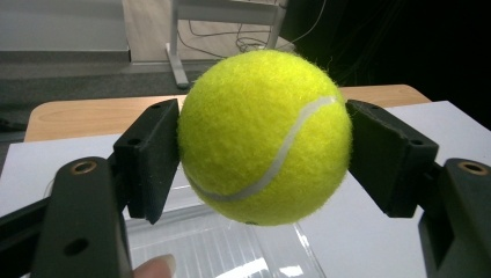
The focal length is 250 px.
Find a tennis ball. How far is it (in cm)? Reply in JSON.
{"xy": [264, 123], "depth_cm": 8.1}
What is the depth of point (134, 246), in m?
0.215
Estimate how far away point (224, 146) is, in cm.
8.5
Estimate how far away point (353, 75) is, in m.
1.546
